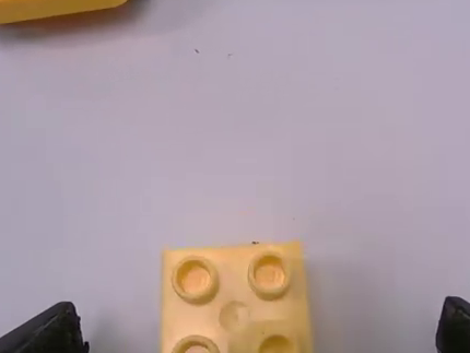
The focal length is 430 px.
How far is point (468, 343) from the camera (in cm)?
8.1
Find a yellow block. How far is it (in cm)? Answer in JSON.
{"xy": [237, 349], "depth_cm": 8.5}
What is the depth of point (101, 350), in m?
0.104
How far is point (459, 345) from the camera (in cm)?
8.4
